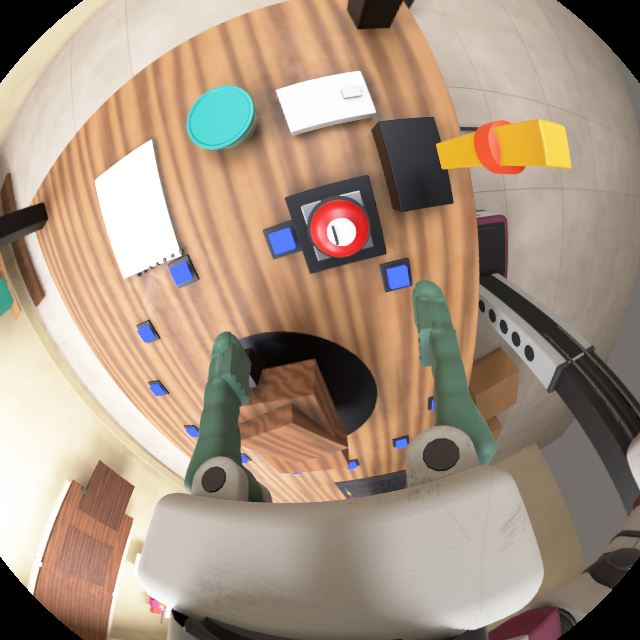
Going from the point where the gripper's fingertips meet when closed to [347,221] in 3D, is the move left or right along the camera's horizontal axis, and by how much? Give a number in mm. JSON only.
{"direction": "right", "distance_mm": 31}

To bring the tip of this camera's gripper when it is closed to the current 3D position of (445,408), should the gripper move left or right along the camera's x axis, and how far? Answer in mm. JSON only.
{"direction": "right", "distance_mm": 34}

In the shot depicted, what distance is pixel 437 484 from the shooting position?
3.4 centimetres

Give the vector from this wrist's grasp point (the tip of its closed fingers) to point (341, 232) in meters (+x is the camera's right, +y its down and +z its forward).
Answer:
(0.024, -0.111, 0.143)

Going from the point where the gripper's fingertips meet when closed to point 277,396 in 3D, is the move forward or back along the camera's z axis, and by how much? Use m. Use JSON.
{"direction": "forward", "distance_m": 0.239}

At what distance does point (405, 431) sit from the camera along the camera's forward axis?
65.8cm

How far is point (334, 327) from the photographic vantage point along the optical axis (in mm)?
466

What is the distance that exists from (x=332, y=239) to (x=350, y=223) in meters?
0.030

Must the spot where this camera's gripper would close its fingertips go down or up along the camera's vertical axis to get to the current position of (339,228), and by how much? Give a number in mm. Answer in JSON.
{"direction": "up", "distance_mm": 116}

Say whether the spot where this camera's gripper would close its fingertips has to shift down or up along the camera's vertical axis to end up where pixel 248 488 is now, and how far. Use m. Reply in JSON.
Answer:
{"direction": "down", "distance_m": 0.047}

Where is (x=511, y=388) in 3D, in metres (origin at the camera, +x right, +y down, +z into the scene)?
(1.386, 0.496, 1.299)

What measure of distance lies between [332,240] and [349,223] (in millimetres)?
30

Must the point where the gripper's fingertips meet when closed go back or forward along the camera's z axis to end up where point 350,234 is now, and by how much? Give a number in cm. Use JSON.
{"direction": "forward", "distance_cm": 14.6}

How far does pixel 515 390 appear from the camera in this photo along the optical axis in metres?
1.315

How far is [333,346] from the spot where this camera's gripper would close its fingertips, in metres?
0.357

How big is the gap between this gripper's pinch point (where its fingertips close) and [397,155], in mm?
287

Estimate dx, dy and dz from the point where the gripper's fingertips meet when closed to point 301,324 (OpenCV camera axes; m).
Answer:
(-0.038, 0.004, 0.328)

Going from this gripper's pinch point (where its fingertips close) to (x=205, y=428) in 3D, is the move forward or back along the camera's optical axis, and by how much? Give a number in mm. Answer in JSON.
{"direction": "back", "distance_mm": 57}

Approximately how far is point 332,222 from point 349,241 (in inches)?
1.26

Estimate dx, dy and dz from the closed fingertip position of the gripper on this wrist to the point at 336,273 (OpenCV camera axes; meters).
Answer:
(0.026, -0.085, 0.275)
